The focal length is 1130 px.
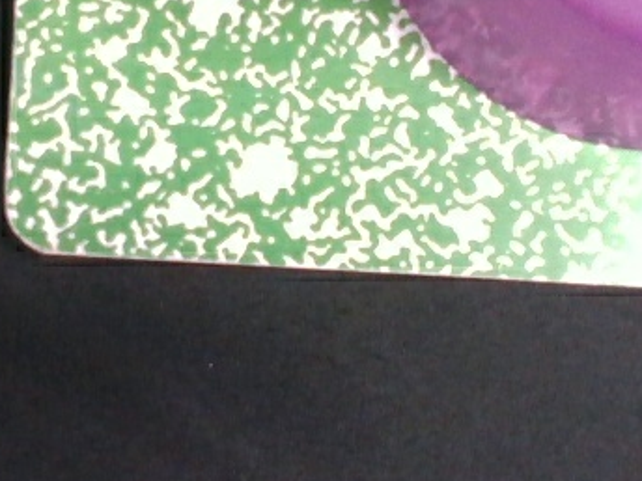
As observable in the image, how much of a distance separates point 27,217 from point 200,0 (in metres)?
0.054

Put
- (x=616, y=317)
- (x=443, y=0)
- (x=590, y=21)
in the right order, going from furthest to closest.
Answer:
(x=616, y=317)
(x=443, y=0)
(x=590, y=21)

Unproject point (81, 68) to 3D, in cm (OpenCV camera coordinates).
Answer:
(-4.7, -3.4, 22.0)

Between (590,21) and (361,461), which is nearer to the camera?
(590,21)

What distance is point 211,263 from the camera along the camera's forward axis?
22.6 cm

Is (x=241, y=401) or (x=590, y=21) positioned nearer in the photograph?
(x=590, y=21)

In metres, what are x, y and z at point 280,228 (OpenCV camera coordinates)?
(-0.008, -0.002, 0.222)

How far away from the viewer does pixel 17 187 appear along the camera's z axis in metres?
0.218

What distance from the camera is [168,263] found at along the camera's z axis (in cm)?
22.7

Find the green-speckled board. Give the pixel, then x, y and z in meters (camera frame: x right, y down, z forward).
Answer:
[234, 86], at (-0.017, -0.030, 0.222)

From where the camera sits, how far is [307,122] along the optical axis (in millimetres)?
223

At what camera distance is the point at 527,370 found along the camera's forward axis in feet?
0.757

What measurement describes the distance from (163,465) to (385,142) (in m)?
0.079

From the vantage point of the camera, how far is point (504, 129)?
0.225 meters

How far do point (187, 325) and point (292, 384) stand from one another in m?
0.024

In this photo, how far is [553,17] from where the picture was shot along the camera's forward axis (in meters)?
0.189

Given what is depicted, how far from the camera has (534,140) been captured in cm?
22.5

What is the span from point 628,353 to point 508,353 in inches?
0.93
